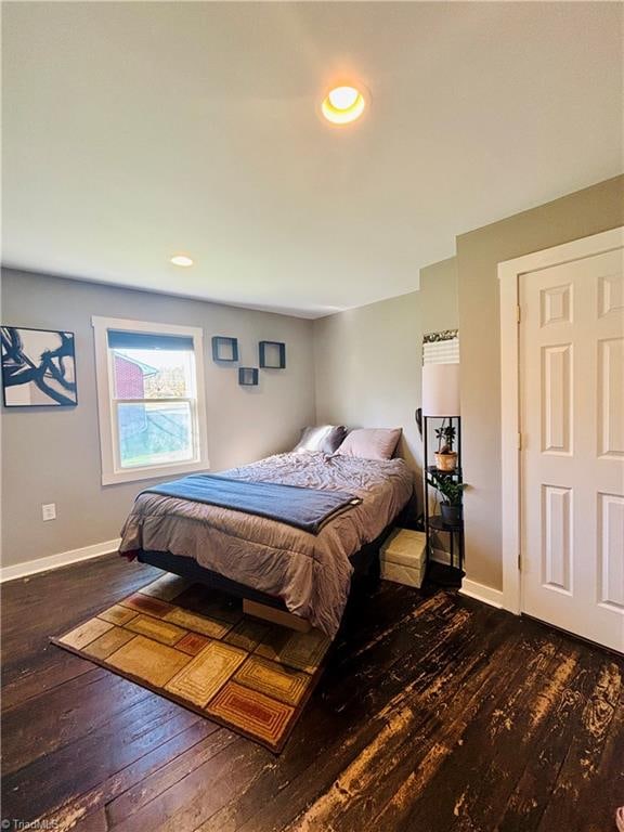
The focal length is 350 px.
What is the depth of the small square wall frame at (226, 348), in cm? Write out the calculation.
Edge pixels: (224, 335), (224, 363)
Real size ≈ 31.5 cm
Size in pixels = 363 - 335 = 28 px
Distance from the camera = focal length × real size / size in pixels = 350 × 31.5 / 28 = 393.8 cm
